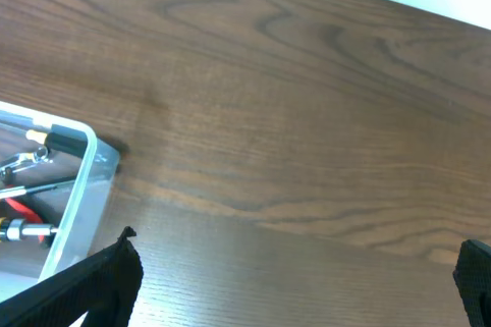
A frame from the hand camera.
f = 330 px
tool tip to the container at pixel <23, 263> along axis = 20 cm
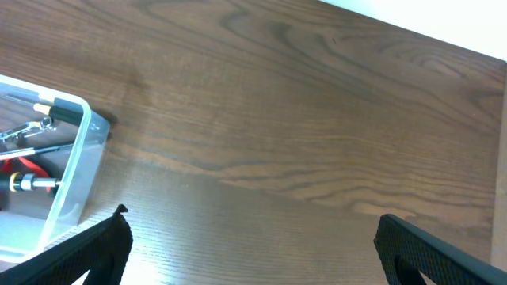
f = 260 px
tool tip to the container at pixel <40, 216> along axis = 21 cm
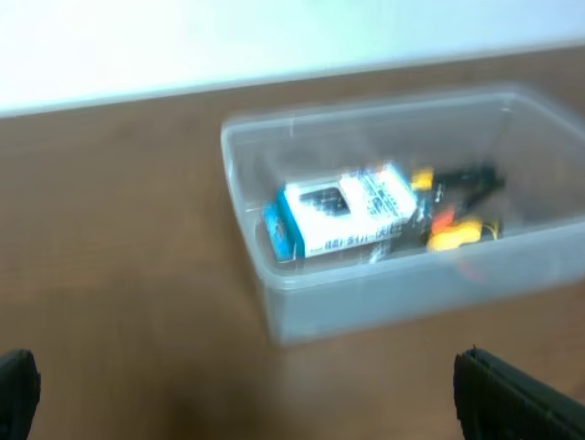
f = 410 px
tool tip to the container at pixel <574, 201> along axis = 25 cm
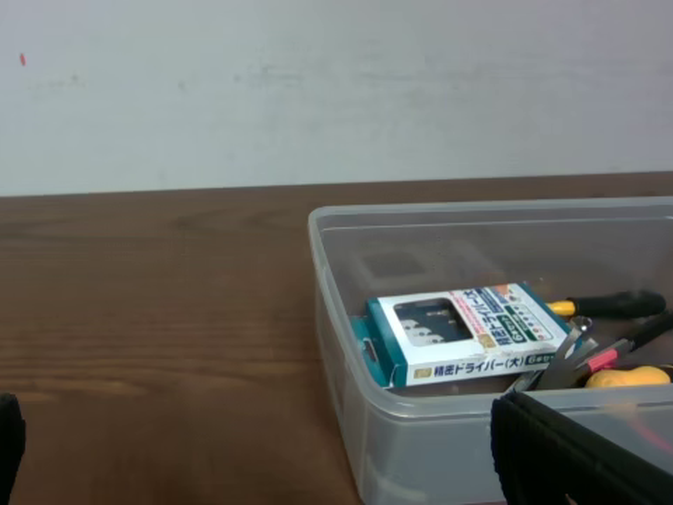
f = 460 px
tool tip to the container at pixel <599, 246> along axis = 27 cm
